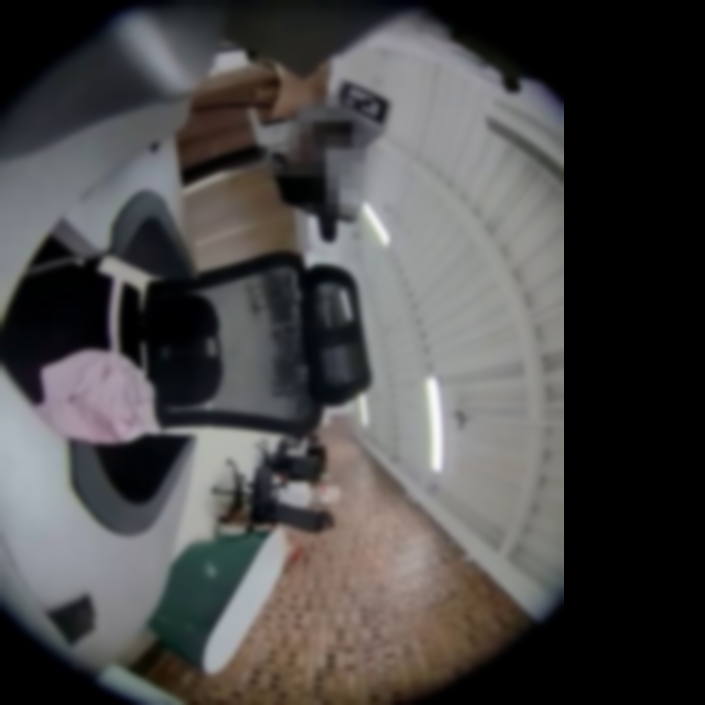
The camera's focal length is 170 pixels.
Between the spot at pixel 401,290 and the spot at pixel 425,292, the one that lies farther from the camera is the spot at pixel 401,290.
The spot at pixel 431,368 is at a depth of 2.11 m.
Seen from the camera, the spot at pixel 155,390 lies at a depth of 0.44 m.
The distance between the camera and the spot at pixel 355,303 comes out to 0.41 m.
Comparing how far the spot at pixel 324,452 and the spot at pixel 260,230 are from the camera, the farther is the spot at pixel 324,452.
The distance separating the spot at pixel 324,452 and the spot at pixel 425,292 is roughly 3.87 m.
